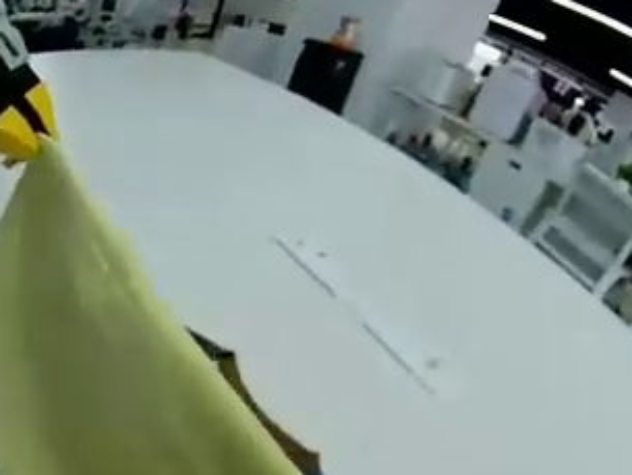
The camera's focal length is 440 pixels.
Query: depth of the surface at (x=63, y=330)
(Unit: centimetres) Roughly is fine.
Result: About 19 centimetres.
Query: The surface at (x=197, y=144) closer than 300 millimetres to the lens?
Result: No.
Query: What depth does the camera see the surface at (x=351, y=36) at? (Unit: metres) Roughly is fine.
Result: About 2.72 metres.
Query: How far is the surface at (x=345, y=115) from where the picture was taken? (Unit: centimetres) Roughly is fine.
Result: About 299 centimetres.
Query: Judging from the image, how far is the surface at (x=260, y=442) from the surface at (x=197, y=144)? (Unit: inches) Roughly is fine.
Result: About 29 inches.
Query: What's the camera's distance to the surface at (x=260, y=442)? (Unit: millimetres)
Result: About 124 millimetres.
